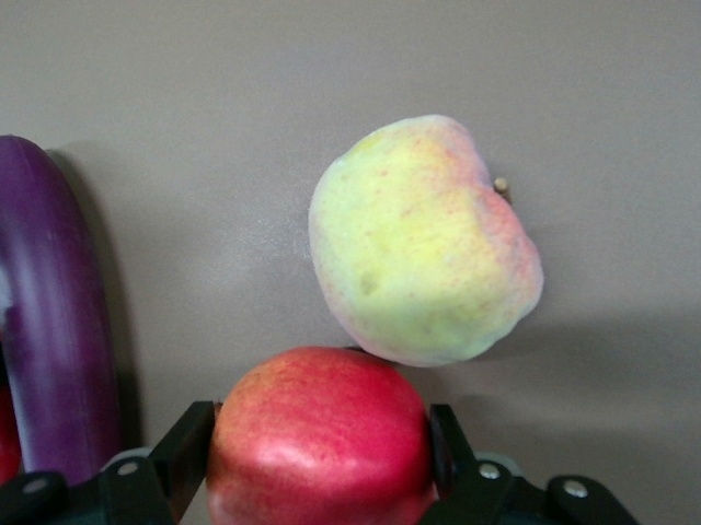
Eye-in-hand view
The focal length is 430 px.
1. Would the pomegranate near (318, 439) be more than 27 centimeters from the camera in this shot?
no
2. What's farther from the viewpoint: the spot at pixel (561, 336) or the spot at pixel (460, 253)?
the spot at pixel (561, 336)
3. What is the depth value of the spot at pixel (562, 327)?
16.7 centimeters
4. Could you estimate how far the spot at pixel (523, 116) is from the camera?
17.3 centimeters
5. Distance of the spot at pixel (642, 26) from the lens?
16.5 centimeters
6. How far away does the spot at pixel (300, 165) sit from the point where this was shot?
19.4 centimeters
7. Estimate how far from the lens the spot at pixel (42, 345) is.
18.1 centimeters
